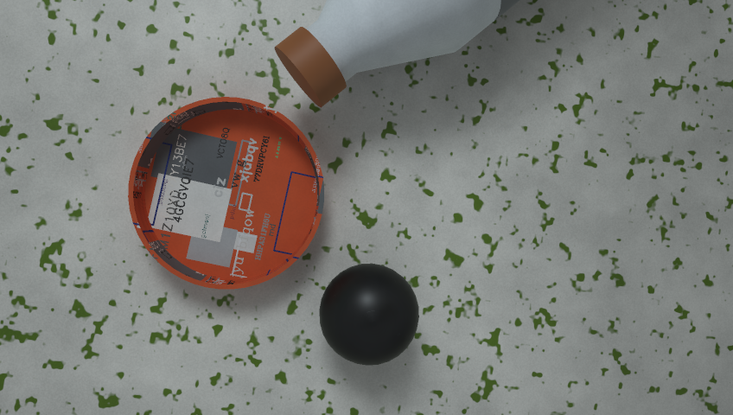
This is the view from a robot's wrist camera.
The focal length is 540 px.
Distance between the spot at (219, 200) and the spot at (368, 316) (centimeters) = 8.7
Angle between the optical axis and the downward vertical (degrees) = 5
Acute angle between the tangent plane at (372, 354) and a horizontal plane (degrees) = 40
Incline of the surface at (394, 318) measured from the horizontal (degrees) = 23
